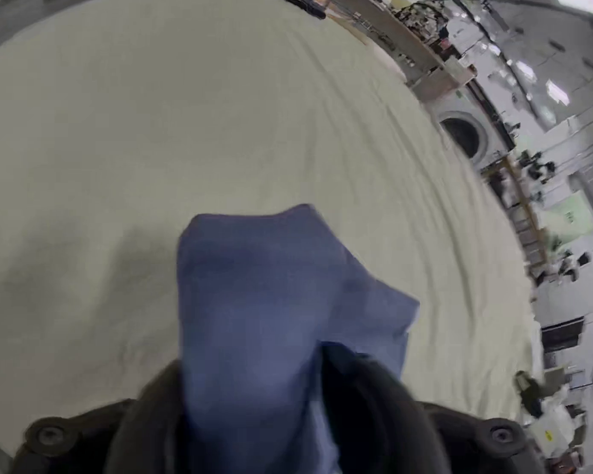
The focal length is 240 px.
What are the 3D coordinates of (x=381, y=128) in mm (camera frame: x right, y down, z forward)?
(161, -199, 407)

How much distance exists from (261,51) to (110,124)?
259mm

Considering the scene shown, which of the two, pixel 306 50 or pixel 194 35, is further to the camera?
pixel 306 50

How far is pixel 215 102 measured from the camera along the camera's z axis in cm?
21.7

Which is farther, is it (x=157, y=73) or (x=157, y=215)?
(x=157, y=73)

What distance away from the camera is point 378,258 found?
0.27 metres

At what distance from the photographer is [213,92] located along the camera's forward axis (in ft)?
0.72

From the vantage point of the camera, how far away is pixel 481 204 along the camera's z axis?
0.71 m

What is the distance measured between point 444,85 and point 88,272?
1702 millimetres

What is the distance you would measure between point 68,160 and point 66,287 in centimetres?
9.6

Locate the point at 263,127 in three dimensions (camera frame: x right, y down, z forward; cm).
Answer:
(-3.3, -11.7, 24.0)

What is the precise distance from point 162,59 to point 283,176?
19.7cm

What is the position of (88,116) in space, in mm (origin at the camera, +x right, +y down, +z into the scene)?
(-172, -104, 137)

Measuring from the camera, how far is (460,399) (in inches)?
12.24

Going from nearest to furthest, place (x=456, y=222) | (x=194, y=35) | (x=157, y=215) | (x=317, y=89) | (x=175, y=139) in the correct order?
(x=157, y=215), (x=175, y=139), (x=194, y=35), (x=317, y=89), (x=456, y=222)

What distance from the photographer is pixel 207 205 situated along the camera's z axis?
7.03 inches

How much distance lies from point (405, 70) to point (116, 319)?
199.4 centimetres

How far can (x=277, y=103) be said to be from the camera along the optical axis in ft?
0.88

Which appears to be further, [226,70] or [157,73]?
[226,70]

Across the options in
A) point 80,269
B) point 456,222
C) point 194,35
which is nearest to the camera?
point 80,269

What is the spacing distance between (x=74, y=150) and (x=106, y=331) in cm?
13.8

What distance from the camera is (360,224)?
272 mm

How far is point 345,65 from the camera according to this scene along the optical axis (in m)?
0.45
